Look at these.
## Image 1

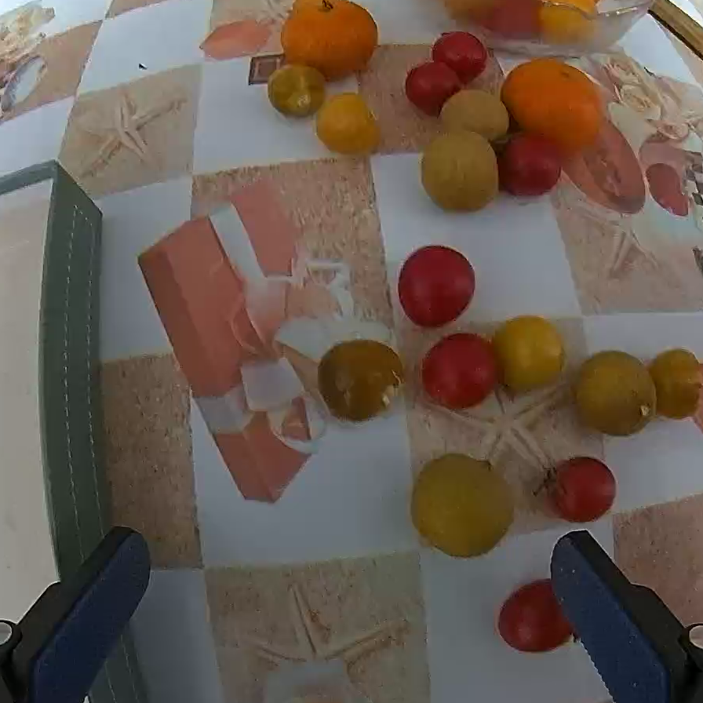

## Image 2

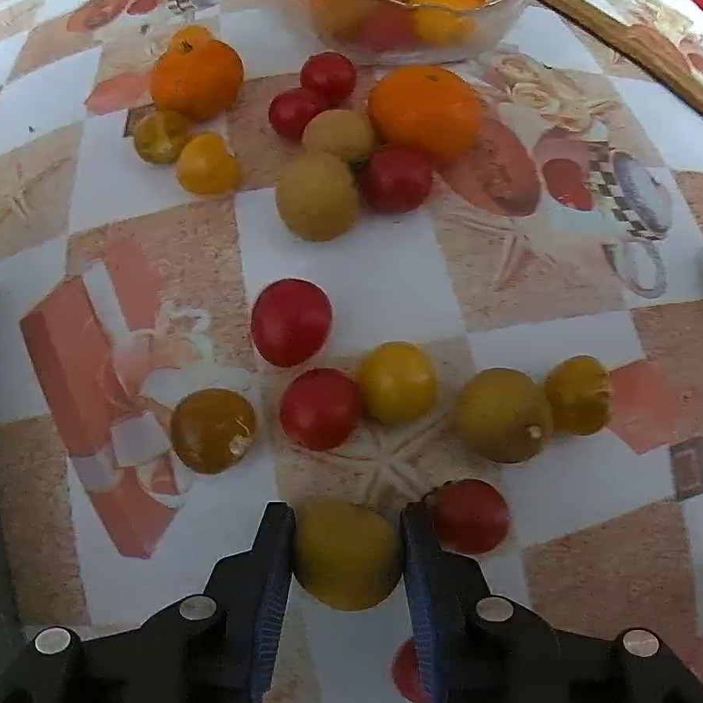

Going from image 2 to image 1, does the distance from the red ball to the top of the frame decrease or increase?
Decrease
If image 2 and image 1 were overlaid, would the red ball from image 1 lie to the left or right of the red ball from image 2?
Right
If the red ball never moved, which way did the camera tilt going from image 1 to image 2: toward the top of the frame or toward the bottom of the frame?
Toward the top of the frame
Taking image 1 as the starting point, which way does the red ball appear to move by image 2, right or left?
Left
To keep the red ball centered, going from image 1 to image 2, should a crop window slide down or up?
Down
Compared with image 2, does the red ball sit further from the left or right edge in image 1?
Left
